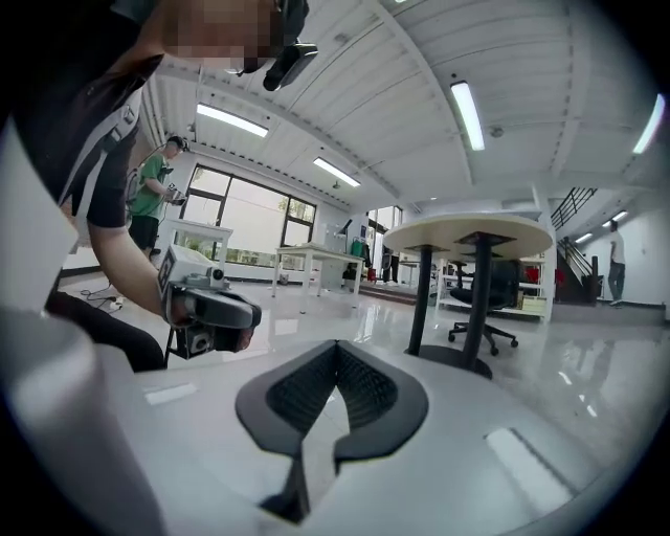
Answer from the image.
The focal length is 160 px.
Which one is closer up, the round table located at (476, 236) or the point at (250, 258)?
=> The round table located at (476, 236) is closer to the camera.
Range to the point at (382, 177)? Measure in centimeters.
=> Around 349.0 cm.
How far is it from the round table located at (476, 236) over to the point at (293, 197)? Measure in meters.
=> Just about 4.810 m.
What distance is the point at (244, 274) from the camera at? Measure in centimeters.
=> 369.2 cm, roughly.
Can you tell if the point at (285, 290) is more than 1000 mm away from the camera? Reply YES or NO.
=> YES
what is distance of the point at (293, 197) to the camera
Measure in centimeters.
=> 447.8 cm or so.
